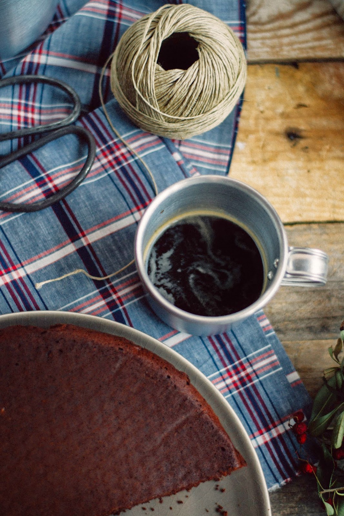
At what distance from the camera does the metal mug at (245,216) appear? 0.385 m
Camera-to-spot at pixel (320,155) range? 0.454 m
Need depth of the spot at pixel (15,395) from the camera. 0.375 m
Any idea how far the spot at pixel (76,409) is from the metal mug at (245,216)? 0.149 m
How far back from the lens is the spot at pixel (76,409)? 0.375 m
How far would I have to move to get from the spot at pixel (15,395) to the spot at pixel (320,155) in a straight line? 0.259 m
